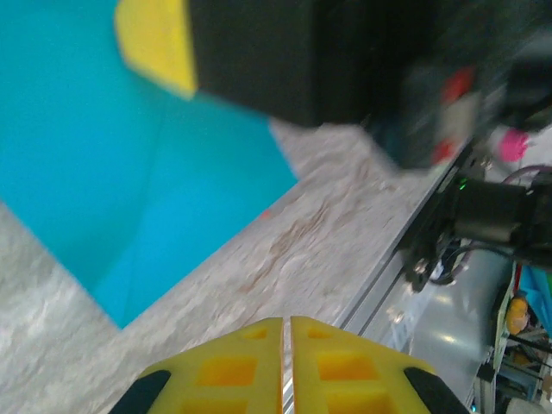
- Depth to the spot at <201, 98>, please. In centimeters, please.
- about 13.6 cm
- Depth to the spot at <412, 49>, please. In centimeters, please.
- about 6.9 cm
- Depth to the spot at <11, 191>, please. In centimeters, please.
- about 9.8 cm
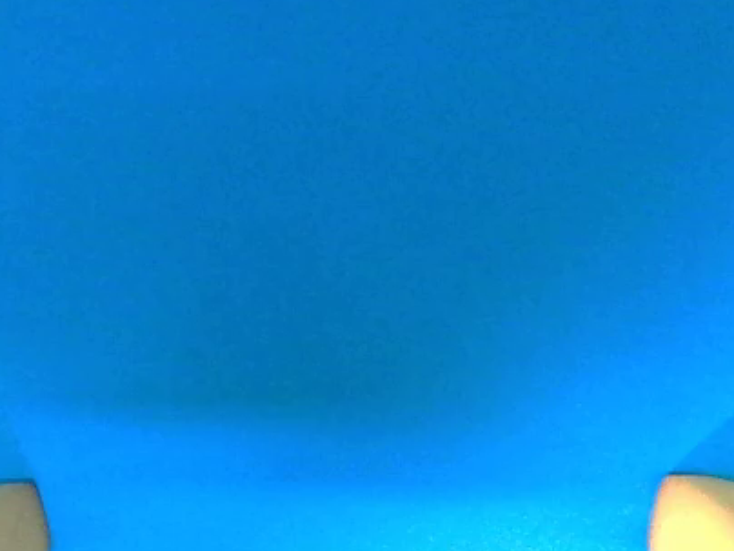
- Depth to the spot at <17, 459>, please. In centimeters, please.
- about 9.0 cm
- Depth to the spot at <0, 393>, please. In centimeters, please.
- about 8.5 cm
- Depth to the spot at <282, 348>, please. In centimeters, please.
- about 8.3 cm
